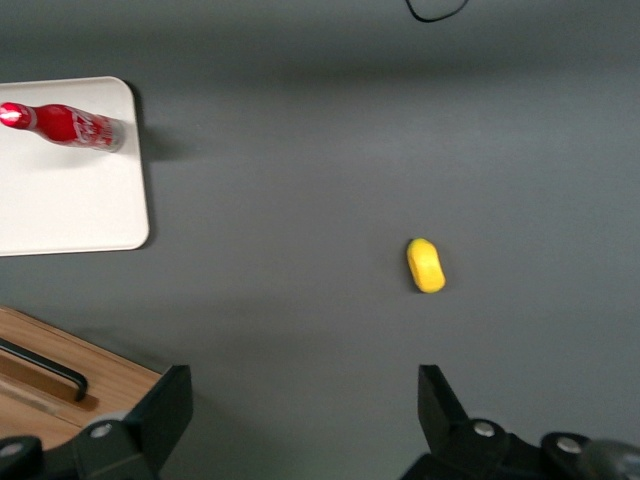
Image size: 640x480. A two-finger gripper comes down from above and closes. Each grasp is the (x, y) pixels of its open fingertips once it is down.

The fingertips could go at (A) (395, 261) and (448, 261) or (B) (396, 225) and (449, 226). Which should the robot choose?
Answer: A

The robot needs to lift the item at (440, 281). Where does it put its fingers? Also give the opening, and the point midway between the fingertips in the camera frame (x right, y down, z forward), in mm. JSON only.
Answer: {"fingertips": [[404, 270], [441, 259]], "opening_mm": 60, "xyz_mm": [153, 38, 599]}

